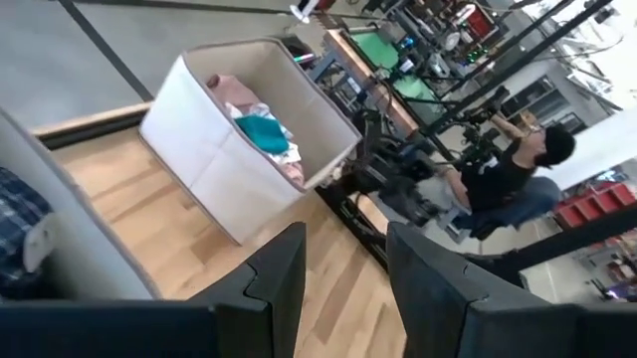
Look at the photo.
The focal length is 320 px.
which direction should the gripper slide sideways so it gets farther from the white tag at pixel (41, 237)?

right

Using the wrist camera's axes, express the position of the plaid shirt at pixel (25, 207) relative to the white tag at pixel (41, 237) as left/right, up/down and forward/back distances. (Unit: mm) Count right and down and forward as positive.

[-6, -28, -9]

